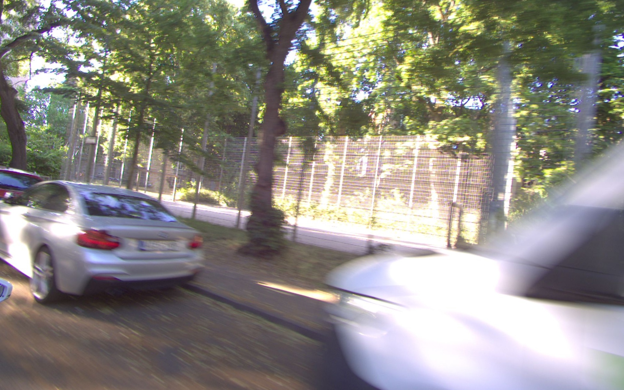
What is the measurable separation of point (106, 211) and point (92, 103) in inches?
296

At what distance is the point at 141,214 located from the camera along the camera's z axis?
171 inches

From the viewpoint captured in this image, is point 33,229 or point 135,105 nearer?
point 33,229

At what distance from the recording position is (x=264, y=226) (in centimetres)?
749

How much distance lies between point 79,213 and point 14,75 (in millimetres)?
20477

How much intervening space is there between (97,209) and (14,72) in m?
20.5

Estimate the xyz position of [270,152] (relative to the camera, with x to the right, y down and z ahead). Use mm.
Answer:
(-966, -1122, 7303)

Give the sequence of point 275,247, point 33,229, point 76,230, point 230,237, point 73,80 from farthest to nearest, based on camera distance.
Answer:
point 73,80 > point 230,237 > point 275,247 > point 33,229 > point 76,230

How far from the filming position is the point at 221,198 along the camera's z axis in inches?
1151

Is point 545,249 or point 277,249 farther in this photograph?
point 277,249

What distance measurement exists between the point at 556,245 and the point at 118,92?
42.7 ft

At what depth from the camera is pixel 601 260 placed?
1088 millimetres

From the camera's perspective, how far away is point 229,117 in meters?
11.9

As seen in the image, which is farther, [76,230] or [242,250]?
[242,250]

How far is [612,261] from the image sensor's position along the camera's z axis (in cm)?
106

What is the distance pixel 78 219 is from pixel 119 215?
44 cm

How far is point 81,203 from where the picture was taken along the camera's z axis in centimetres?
394

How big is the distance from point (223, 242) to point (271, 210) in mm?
1969

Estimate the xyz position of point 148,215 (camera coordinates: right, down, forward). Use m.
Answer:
(-2.24, 0.16, 4.36)

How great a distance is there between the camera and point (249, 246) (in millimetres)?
7504

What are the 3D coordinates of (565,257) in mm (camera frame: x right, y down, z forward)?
(966, 201, 1232)

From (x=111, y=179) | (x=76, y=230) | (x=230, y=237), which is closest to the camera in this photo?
(x=76, y=230)

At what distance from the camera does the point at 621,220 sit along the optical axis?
101 centimetres
